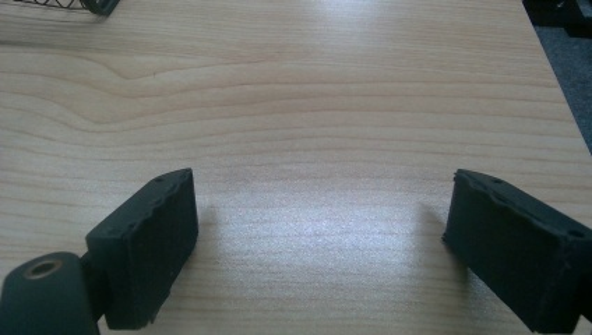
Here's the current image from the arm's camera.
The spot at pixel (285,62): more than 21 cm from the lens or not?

nope

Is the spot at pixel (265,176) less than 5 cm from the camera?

nope

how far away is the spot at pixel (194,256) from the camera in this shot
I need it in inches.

4.0 in.

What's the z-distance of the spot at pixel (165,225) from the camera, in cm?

Estimated at 7.3 cm.

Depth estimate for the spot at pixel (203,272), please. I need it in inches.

Depth: 3.9 in.

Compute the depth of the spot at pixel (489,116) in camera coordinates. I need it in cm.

The camera is 12.9 cm from the spot at pixel (489,116).

